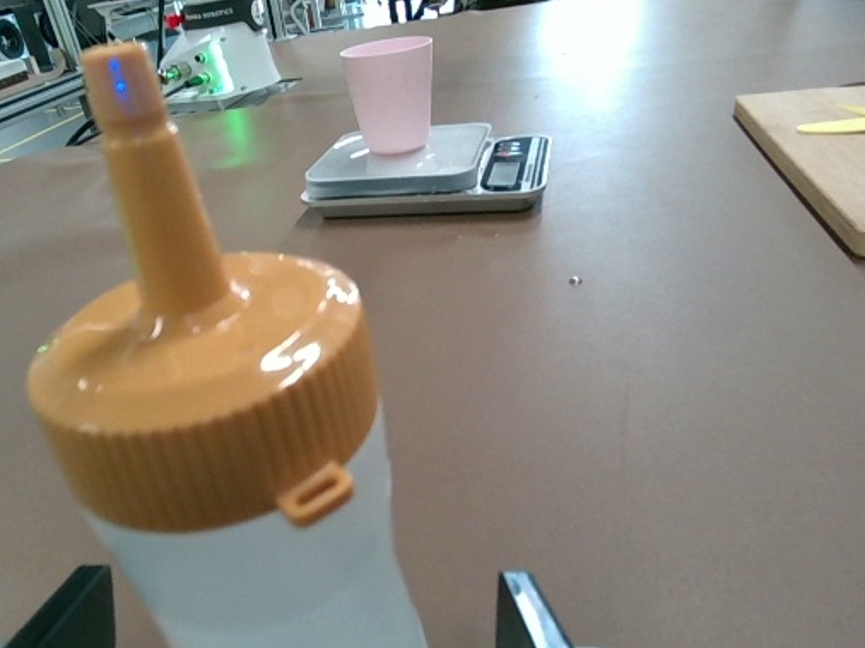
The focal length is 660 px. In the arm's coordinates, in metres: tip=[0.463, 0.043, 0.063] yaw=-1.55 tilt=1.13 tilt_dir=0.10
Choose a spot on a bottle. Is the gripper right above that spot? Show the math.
Bottle: pixel (207, 404)
Going straight down, the gripper lands at: (311, 584)
Gap right in the image ~ 0.007 m (measured in the arm's xy plane; from this camera angle, the point appears left of the landing spot)
Gap up in the image ~ -0.041 m (measured in the arm's xy plane; from this camera angle, the point appears above the landing spot)
Image right, in the arm's axes = (cos(yaw), sin(yaw)) = (cos(-1.55), sin(-1.55)) = (0.021, -1.000)
Image up, in the arm's axes = (-sin(yaw), cos(yaw)) = (1.000, 0.021)
Move = gap right * image right + gap up * image up = 0.007 * (0.021, -1.000) + (-0.041) * (1.000, 0.021) = (-0.041, -0.008) m
New position = tip + move = (0.463, 0.043) + (-0.041, -0.008) = (0.422, 0.035) m
Length of the move = sqrt((-0.041)**2 + (-0.008)**2) = 0.042 m
Lined up (within 0.02 m)? 0.042 >= 0.02, so no
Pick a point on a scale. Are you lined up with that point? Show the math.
Scale: pixel (465, 170)
Going straight down, the gripper lands at: (311, 584)
Gap right in the image ~ 0.098 m
Gap up in the image ~ 0.400 m
Image right, in the arm's axes = (cos(yaw), sin(yaw)) = (cos(-1.55), sin(-1.55)) = (0.021, -1.000)
Image up, in the arm's axes = (-sin(yaw), cos(yaw)) = (1.000, 0.021)
Move = gap right * image right + gap up * image up = 0.098 * (0.021, -1.000) + 0.400 * (1.000, 0.021) = (0.402, -0.090) m
New position = tip + move = (0.463, 0.043) + (0.402, -0.090) = (0.865, -0.047) m
Length of the move = sqrt(0.402**2 + (-0.090)**2) = 0.412 m
Lined up (within 0.02 m)? 0.412 >= 0.02, so no
